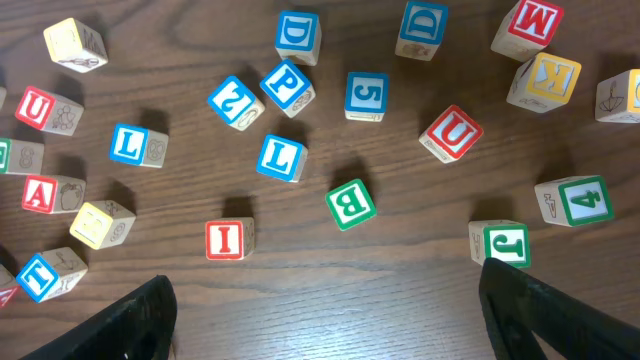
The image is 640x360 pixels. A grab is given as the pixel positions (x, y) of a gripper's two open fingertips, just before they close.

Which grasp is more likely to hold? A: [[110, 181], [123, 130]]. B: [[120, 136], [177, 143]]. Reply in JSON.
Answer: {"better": "B", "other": "slips"}

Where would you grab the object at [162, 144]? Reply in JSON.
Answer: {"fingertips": [[156, 180], [158, 117]]}

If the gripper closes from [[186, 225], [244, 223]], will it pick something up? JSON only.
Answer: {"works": false, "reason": "finger_hits_object"}

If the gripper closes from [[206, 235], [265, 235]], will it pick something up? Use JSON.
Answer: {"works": true}

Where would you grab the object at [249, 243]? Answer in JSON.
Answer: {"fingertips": [[194, 234], [279, 237]]}

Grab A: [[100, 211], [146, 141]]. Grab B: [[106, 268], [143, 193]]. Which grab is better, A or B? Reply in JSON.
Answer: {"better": "B", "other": "finger_hits_object"}

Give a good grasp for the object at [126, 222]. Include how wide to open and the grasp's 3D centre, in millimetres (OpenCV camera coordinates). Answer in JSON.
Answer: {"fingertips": [[93, 260], [136, 188]], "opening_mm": 76, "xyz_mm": [-179, 41, 286]}

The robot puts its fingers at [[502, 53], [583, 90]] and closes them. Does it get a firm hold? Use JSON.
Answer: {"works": false, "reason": "blocked"}

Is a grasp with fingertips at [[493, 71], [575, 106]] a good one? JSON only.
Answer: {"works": true}

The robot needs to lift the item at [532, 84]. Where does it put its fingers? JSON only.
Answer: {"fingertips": [[492, 68], [577, 108]]}

